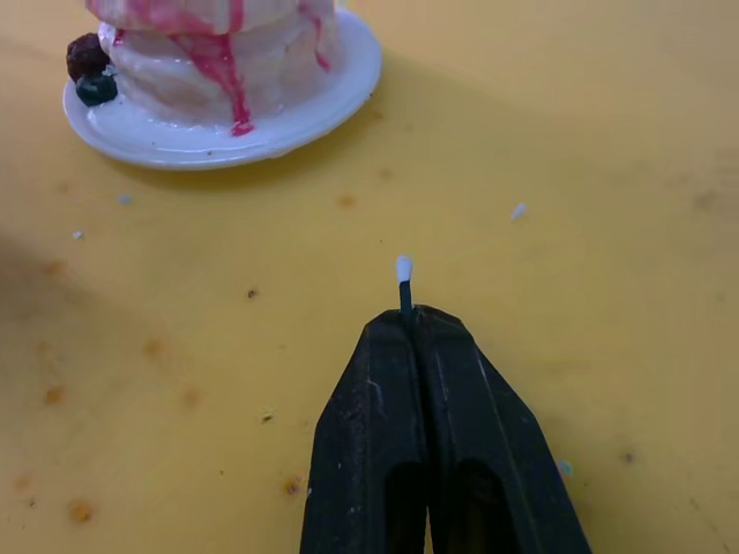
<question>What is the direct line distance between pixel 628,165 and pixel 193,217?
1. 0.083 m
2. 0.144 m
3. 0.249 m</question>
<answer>2</answer>
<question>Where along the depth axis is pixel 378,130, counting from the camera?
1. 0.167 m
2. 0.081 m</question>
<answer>1</answer>
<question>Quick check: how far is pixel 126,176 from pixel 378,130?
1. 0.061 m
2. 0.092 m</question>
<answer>2</answer>
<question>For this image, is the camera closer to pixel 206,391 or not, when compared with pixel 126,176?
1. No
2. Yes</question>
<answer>2</answer>
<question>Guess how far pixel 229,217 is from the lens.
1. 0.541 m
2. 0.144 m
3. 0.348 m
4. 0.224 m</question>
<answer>2</answer>
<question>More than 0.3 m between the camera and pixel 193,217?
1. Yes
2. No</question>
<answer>2</answer>
